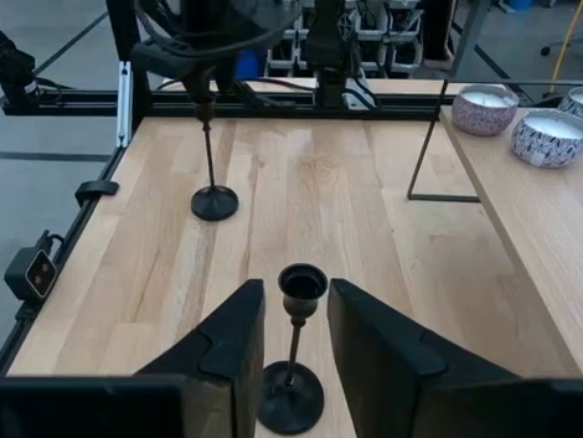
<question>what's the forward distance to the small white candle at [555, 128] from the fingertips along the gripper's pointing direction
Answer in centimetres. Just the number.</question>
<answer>30.3</answer>
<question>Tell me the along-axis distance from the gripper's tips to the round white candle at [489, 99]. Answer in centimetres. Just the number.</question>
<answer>35.4</answer>
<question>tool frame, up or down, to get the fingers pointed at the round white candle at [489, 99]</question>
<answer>up</answer>
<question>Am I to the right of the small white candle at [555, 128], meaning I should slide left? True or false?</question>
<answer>False</answer>
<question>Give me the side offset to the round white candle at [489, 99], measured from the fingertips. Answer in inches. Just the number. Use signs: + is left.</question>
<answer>-9.4</answer>
